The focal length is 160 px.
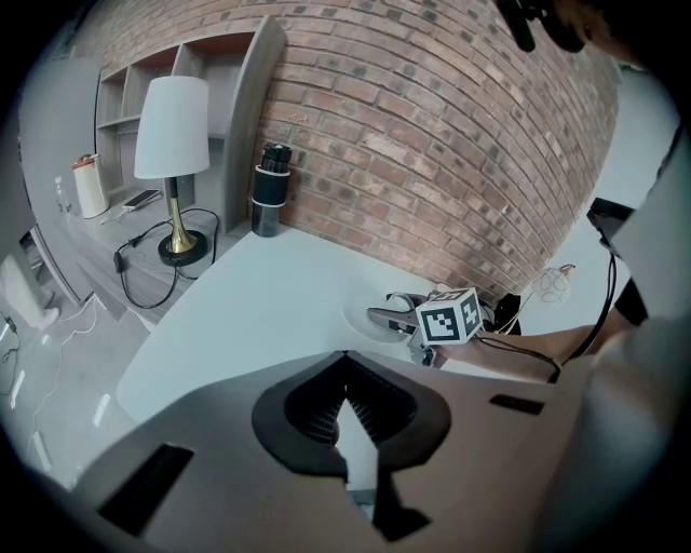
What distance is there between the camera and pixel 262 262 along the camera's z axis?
38.2cm

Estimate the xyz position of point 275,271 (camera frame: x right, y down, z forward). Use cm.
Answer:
(-16.4, -0.6, 37.7)

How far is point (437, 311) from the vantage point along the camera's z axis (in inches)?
8.37

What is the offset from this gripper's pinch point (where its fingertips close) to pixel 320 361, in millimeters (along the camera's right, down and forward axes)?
(-23, 0, -18)

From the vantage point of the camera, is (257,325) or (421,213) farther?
(421,213)

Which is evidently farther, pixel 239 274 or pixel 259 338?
pixel 239 274

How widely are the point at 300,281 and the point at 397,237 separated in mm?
365

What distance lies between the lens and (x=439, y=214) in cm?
48.0

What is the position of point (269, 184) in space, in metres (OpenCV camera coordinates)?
(-0.184, -0.223, 0.353)

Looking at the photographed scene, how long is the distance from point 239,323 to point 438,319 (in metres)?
0.326

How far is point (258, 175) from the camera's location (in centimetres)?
33.7

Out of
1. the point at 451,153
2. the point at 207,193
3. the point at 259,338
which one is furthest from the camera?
the point at 207,193

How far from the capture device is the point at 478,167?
36.8 centimetres

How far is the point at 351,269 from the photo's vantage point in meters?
0.497

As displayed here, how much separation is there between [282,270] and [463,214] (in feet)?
1.971

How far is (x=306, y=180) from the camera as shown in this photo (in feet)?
1.494

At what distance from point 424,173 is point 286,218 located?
469 millimetres

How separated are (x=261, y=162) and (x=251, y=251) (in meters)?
0.228

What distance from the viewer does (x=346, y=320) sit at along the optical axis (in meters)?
0.343

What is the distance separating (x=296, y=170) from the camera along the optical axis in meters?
0.436

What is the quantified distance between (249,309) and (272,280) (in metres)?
0.092

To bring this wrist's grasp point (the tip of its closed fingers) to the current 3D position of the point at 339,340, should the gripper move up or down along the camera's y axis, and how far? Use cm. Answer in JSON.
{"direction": "down", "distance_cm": 7.7}

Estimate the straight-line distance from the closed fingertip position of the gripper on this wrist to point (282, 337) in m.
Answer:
0.206

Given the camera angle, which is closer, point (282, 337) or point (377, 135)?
point (282, 337)

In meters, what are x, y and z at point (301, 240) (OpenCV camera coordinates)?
(-0.138, -0.111, 0.518)

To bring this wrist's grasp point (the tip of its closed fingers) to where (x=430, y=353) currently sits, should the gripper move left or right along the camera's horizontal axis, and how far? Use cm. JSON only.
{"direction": "right", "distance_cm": 15.1}

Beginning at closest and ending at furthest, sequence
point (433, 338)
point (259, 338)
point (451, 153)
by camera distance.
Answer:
1. point (433, 338)
2. point (259, 338)
3. point (451, 153)
